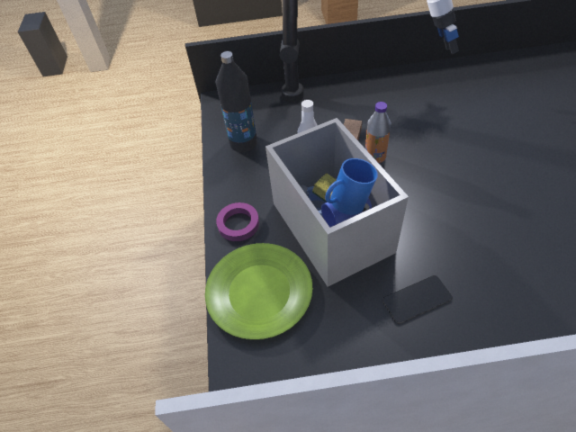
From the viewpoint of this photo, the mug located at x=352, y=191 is 100.3 centimetres away.
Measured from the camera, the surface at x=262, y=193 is 132.2 centimetres away.
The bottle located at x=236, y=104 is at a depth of 128.6 centimetres.
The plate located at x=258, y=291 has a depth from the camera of 112.5 centimetres.
